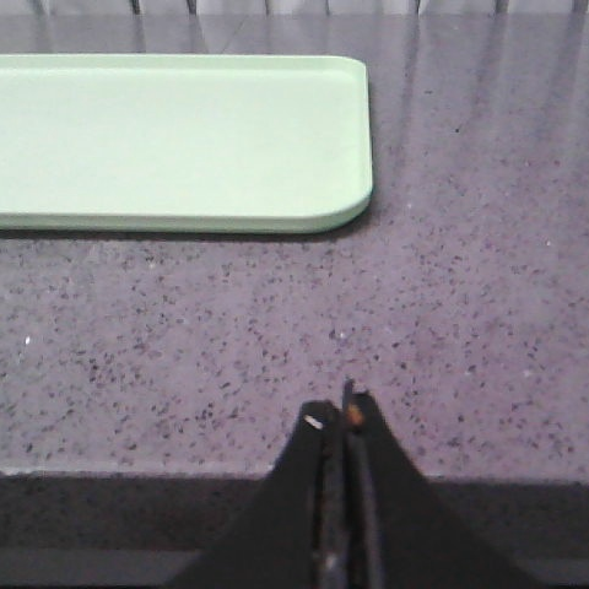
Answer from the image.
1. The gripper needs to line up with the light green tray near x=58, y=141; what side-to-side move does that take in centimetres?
left: 17
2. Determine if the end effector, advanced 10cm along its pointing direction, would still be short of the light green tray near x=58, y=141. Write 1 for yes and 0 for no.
1
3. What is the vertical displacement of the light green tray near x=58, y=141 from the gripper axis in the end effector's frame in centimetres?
up: 2
